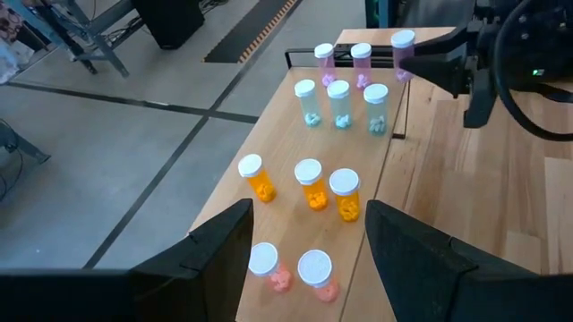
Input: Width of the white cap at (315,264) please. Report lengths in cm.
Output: 2.5 cm
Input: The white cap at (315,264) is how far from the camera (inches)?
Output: 8.8 in
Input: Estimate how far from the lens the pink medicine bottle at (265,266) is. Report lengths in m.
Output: 0.234 m
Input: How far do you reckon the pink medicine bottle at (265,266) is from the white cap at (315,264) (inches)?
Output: 1.6 in
